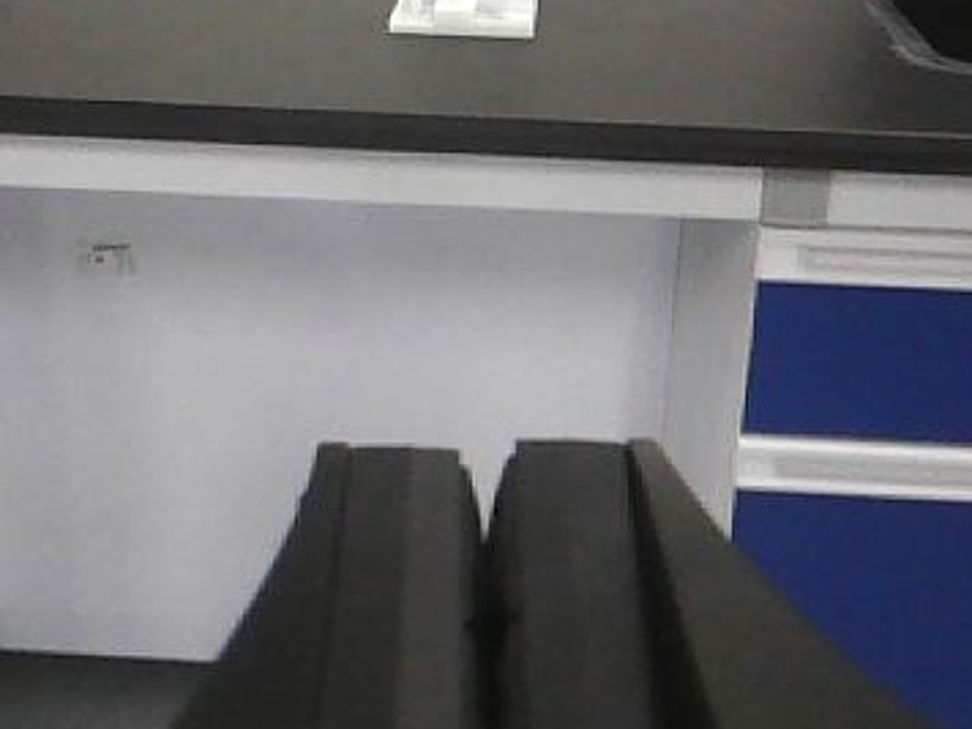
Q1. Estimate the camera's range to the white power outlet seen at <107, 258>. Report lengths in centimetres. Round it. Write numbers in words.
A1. One hundred twenty-two centimetres

